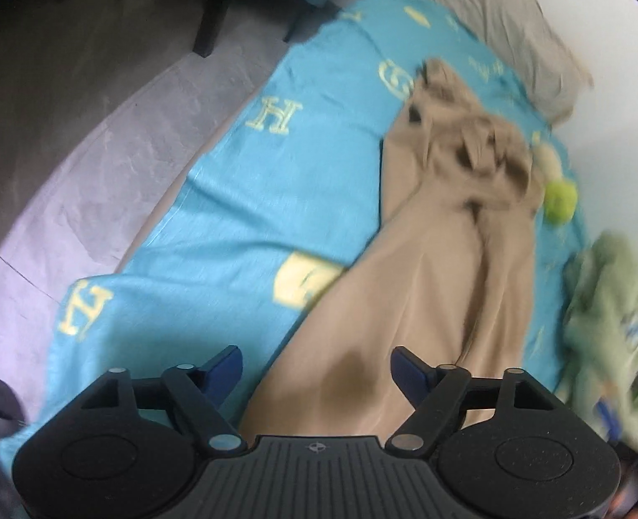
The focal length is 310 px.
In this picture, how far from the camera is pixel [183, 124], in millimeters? 631 millimeters
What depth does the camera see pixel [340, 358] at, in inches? 7.5 inches
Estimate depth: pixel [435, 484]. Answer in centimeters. 4.4 centimeters
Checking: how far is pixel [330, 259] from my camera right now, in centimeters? 21.0 centimeters
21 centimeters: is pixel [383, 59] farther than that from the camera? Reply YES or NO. YES
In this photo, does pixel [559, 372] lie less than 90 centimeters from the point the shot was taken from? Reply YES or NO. YES
